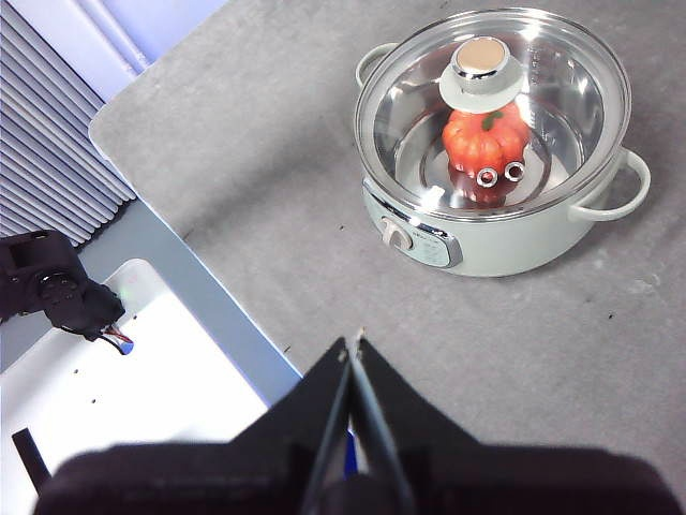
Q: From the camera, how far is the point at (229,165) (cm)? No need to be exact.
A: 67 cm
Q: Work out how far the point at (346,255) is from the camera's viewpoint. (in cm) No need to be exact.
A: 57 cm
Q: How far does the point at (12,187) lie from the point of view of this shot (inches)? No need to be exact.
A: 55 in
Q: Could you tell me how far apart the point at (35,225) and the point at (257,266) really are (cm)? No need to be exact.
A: 130 cm
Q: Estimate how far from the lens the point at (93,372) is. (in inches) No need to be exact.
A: 23 in
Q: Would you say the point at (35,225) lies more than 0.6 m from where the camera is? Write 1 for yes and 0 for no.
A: 1
